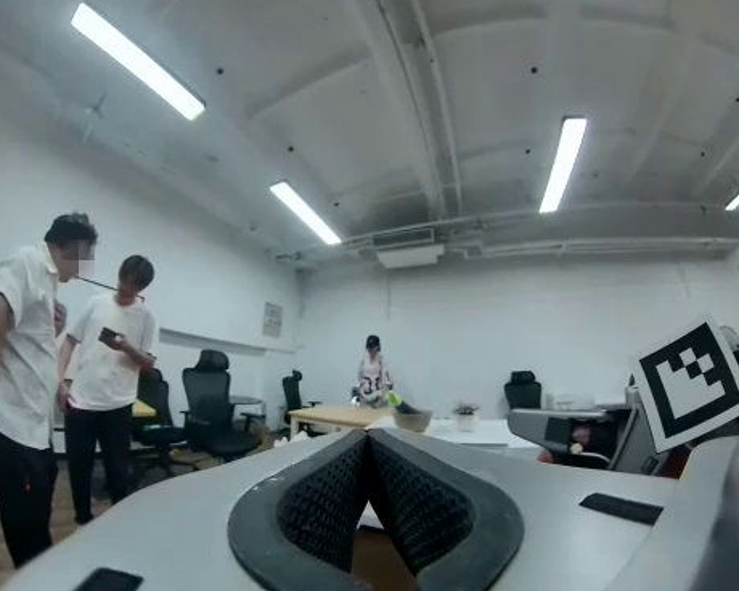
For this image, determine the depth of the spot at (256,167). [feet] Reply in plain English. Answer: It's roughly 8.8 feet from the lens.
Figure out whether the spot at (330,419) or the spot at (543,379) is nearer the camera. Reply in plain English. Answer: It looks like the spot at (330,419) is nearer.
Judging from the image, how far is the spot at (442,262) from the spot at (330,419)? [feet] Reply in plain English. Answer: Close to 10.4 feet.
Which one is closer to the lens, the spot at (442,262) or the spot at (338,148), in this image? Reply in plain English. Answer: The spot at (338,148) is nearer.
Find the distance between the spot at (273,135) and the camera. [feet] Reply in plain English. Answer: Depth: 7.9 feet.
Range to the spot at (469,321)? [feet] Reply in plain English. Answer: 12.1 feet or so.
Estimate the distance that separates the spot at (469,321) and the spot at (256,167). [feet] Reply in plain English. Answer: I'd say 12.3 feet.
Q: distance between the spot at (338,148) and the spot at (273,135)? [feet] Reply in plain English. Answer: 2.5 feet or so.
